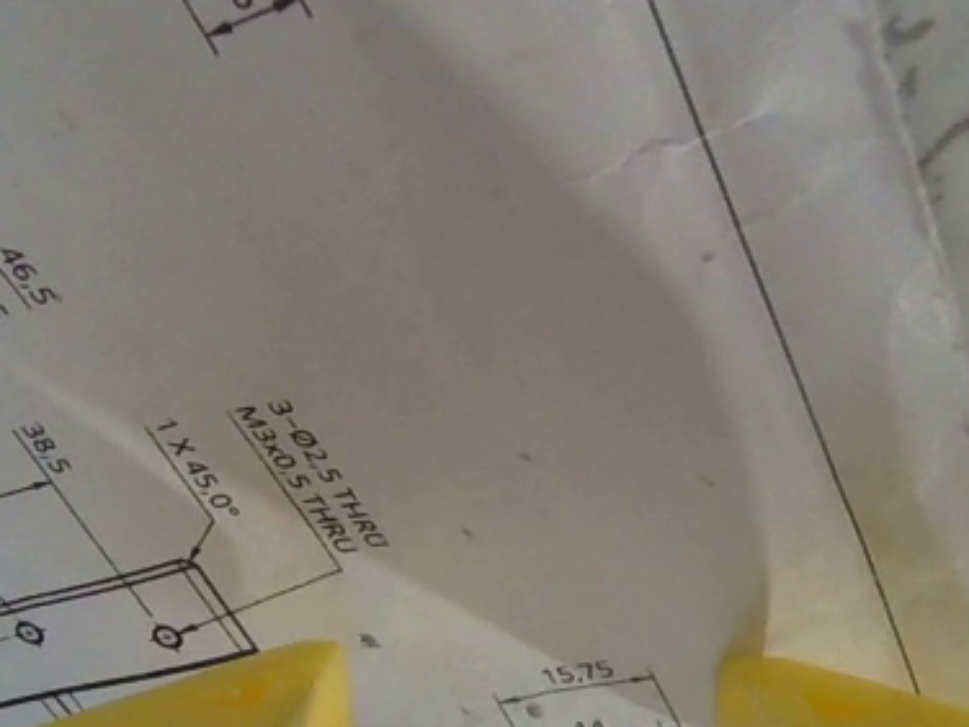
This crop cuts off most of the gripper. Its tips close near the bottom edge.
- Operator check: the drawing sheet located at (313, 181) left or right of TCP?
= left
